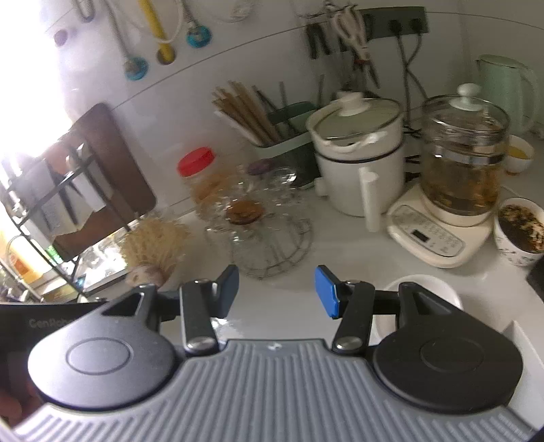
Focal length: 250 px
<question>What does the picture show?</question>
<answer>A cluttered white kitchen counter with a pot, a glass kettle, jars, bowls and utensils, seen past a black gripper.</answer>
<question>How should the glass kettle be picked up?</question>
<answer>By its handle, keeping it upright</answer>
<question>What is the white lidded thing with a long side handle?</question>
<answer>A cooking pot</answer>
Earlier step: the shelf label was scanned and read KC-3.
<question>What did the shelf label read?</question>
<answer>KC-3</answer>
<question>How far is the surface at 200,175 from where the picture was taken?</question>
<answer>approximately 0.529m</answer>
<question>Need depth of the surface at 190,121 from the camera.</question>
<answer>approximately 0.538m</answer>
<question>Can you tell me which is farther away, the small plain white ceramic bowl located at 441,287 or the surface at 146,229?</question>
<answer>the surface at 146,229</answer>
